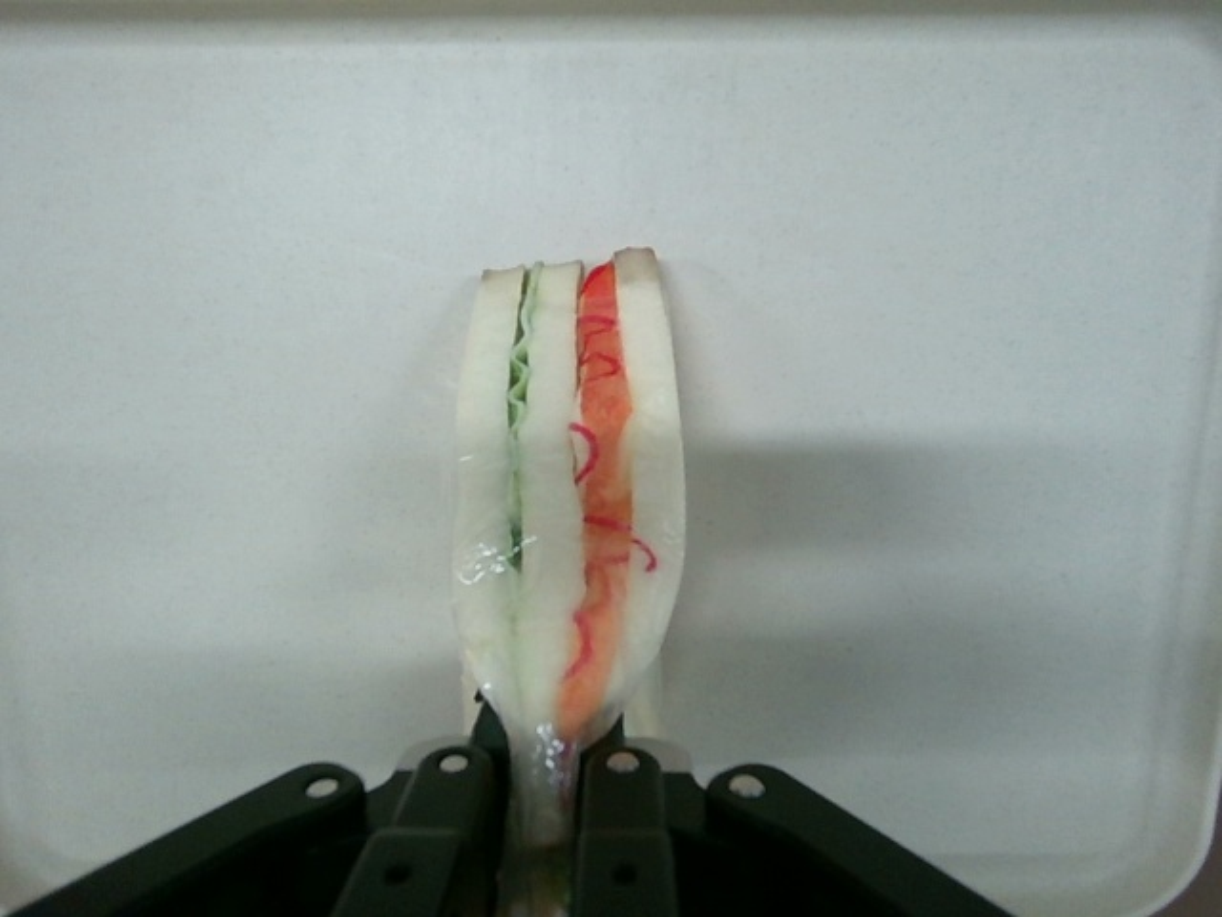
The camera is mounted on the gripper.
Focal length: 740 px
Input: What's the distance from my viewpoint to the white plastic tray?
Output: Maybe 23.0cm.
